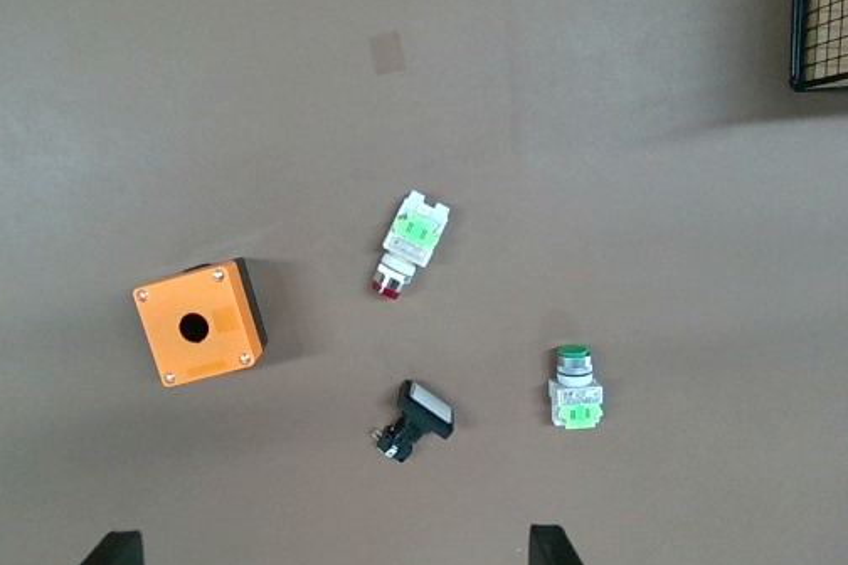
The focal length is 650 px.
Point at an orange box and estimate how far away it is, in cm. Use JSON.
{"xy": [199, 315], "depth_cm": 47.5}
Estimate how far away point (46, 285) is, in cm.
53.0
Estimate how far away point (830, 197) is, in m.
0.521
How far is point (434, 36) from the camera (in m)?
0.498
